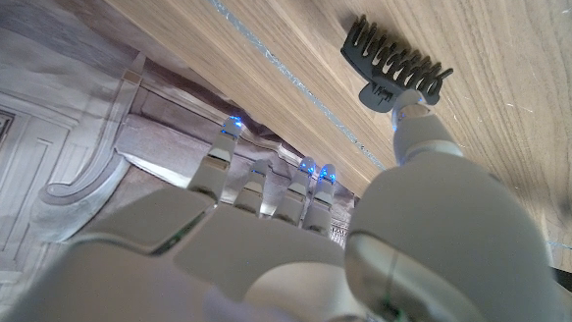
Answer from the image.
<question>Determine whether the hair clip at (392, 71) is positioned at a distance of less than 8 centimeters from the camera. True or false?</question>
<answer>False.</answer>
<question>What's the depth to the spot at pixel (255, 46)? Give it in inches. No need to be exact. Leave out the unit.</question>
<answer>13</answer>
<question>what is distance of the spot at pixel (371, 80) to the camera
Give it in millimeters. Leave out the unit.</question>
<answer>212</answer>
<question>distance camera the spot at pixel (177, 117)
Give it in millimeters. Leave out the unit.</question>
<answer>471</answer>
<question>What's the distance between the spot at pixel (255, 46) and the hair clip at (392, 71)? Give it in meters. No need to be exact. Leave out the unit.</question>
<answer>0.21</answer>
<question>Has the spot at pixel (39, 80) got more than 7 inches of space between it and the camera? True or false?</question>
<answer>True.</answer>
